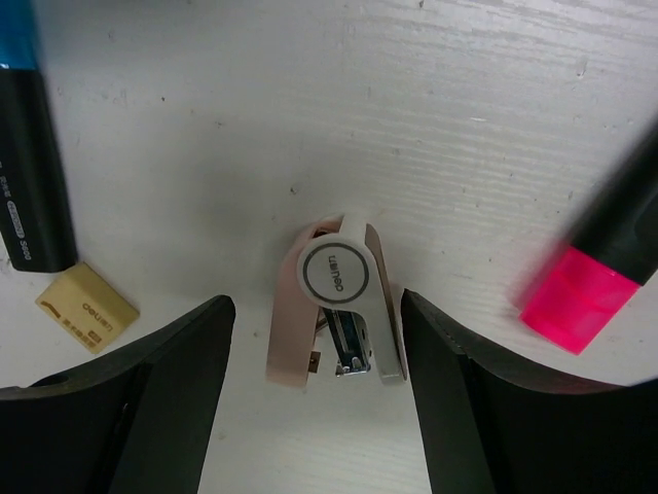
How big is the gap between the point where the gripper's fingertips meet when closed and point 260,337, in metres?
0.037

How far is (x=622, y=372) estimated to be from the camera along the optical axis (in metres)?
0.162

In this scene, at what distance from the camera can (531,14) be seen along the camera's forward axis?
0.402 ft

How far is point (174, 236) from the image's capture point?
0.158m

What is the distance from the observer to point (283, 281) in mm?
128

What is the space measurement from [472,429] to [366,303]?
57 millimetres

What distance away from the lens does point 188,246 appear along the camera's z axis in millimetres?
159

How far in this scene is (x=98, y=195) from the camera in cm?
15.4

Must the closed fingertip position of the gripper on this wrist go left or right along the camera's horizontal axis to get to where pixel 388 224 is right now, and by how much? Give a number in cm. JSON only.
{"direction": "right", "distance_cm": 2.6}

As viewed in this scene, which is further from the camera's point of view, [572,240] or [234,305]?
[234,305]

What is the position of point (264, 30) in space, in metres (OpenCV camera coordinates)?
(-0.021, -0.071, 0.130)

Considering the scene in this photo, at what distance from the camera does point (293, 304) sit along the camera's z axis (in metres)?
0.130

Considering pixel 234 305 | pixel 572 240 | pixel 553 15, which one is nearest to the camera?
pixel 553 15

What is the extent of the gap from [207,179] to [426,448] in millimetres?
114

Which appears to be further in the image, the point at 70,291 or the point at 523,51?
the point at 70,291

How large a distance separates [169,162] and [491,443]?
134mm

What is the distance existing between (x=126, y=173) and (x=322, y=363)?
10.8cm

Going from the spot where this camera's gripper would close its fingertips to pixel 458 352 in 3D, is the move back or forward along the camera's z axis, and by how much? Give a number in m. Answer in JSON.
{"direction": "back", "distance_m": 0.061}

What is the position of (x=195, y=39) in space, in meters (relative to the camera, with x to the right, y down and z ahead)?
(-0.044, -0.069, 0.133)

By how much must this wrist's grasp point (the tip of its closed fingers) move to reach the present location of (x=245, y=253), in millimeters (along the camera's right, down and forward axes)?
(-28, -18, 9)

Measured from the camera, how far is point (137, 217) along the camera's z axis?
0.512 feet

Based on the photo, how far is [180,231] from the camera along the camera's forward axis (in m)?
0.157

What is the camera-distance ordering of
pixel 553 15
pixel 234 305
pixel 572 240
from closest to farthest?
pixel 553 15
pixel 572 240
pixel 234 305

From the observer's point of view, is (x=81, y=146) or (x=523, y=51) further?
(x=81, y=146)

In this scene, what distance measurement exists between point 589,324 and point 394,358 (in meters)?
0.070

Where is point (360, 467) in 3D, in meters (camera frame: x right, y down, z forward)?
(0.014, 0.103, 0.191)

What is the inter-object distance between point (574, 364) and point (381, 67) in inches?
5.41
